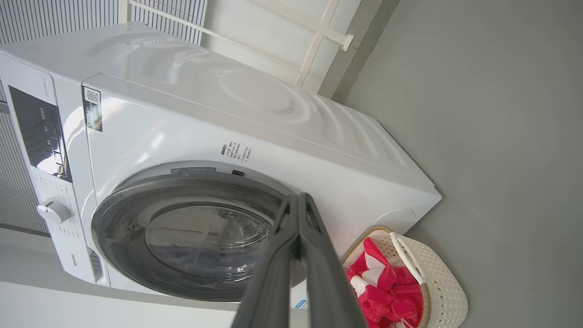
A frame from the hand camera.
Which is the more faraway one, the knob or the control panel?
The knob
open gripper how much for the knob, in centimetres?
Approximately 5.3 cm
